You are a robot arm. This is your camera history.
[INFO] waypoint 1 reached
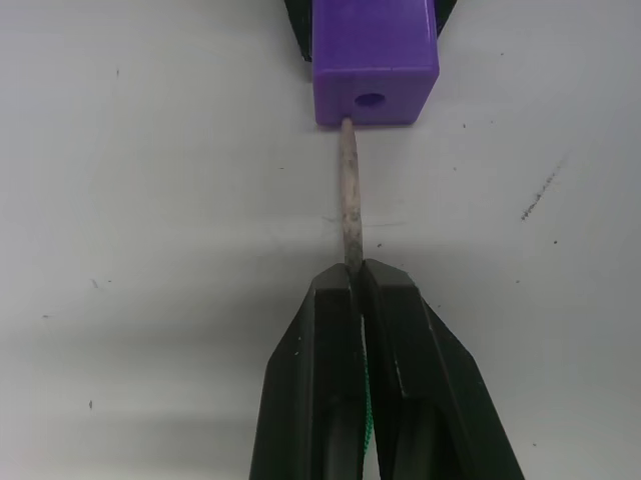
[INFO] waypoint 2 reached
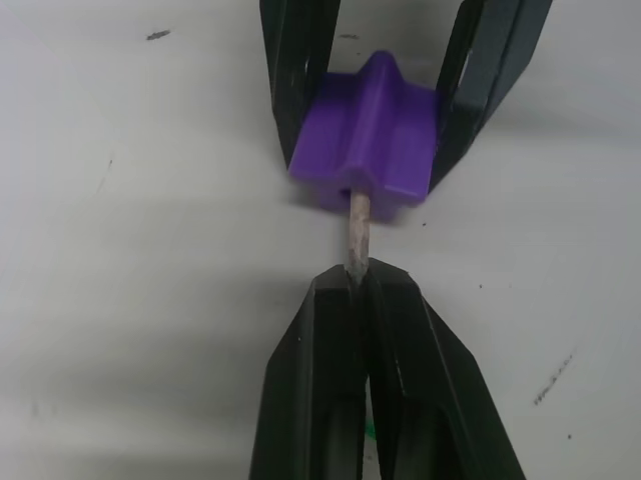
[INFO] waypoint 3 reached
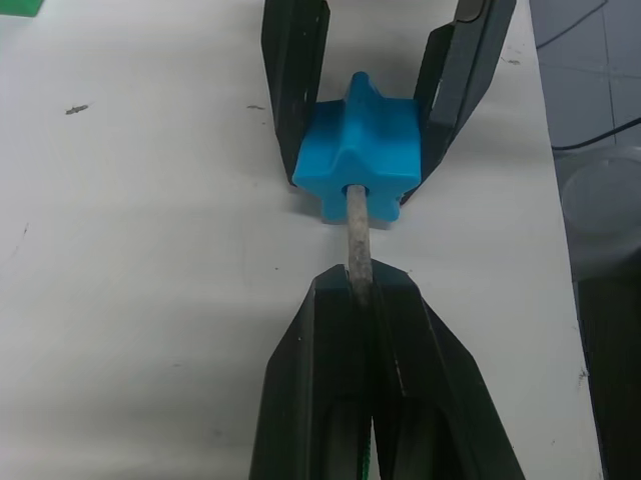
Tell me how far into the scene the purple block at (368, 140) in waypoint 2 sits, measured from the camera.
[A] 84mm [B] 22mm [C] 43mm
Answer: [A] 84mm
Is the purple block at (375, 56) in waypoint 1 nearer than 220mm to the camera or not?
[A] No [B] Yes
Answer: [B] Yes
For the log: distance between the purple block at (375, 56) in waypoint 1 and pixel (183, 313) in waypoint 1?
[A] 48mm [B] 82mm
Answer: [B] 82mm
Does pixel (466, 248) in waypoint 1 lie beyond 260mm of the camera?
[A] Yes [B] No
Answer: [B] No
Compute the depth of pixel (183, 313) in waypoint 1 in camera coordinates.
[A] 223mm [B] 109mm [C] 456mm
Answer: [B] 109mm
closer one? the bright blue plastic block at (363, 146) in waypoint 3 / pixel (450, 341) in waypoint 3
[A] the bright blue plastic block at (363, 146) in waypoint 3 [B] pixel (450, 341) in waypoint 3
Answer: [B] pixel (450, 341) in waypoint 3
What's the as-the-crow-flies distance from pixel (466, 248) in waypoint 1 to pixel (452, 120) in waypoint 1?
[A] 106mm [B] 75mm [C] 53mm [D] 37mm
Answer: [D] 37mm
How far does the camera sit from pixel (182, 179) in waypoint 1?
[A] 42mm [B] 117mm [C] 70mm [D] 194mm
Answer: [B] 117mm
